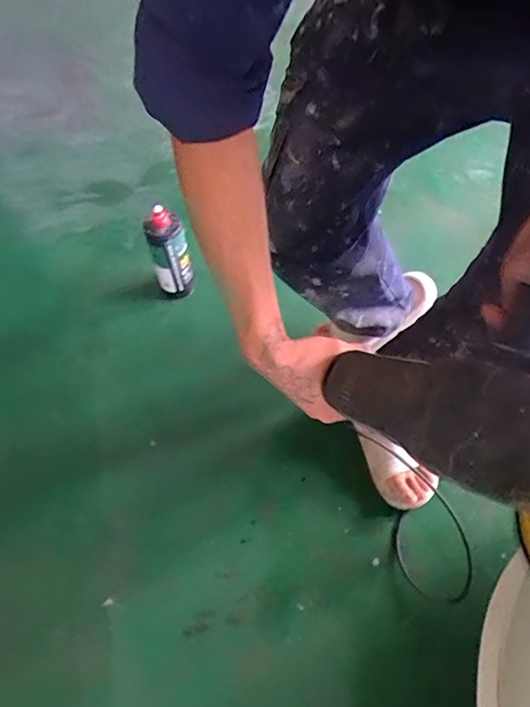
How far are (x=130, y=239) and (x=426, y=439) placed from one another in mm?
1098

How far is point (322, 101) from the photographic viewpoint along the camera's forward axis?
0.455 metres

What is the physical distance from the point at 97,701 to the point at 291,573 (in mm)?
355

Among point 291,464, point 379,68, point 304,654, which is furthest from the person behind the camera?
point 291,464

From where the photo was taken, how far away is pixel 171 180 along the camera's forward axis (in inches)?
55.82

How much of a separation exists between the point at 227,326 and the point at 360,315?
35.0 centimetres

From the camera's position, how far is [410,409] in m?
0.318

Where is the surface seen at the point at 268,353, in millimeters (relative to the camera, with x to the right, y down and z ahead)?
(3, 0, 459)

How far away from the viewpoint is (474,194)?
4.346 feet

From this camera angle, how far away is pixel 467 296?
609 mm

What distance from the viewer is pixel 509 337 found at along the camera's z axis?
303 mm

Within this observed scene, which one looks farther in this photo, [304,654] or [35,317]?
[35,317]

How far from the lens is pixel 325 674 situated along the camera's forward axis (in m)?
0.770

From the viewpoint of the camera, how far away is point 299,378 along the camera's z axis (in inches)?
18.57

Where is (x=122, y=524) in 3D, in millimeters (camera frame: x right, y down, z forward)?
(-266, 321, 894)

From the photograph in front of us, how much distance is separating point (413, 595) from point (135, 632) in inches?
18.42

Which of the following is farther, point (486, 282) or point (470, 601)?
point (470, 601)

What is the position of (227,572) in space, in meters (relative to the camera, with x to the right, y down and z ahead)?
(-0.066, 0.389, 0.849)

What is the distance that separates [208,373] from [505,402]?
831mm

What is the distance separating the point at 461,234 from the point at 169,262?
828 millimetres

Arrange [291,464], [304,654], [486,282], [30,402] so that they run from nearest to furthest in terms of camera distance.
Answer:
[486,282] < [304,654] < [291,464] < [30,402]

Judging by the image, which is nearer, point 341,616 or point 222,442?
point 341,616

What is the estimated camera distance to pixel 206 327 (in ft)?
3.570
